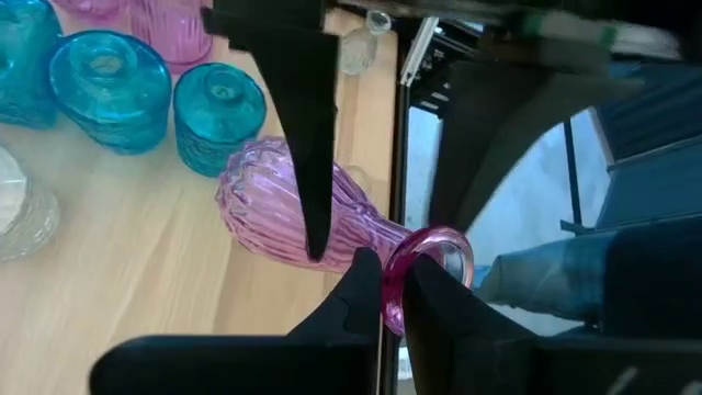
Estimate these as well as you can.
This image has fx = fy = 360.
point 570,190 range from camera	2042 mm
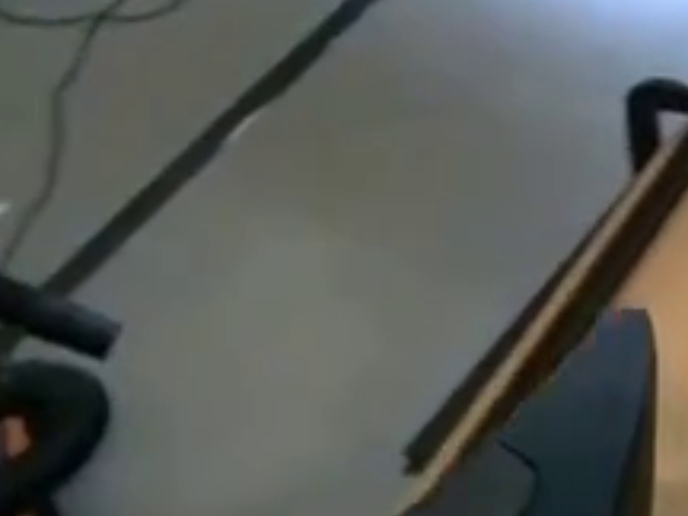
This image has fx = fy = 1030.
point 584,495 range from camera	65 mm
